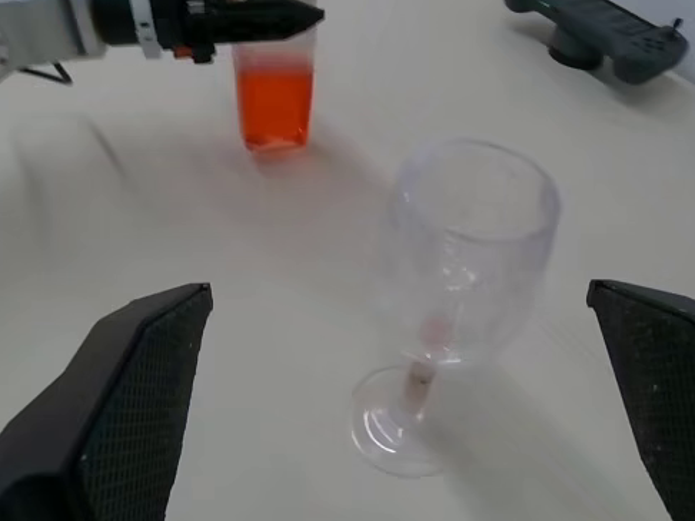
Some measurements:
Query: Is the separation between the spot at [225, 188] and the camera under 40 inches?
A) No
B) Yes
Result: B
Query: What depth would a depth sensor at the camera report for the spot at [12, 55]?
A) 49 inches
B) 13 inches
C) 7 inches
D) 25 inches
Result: B
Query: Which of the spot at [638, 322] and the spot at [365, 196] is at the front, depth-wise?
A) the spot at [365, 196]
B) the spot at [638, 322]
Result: B
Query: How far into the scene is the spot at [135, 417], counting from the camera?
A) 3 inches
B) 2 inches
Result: A
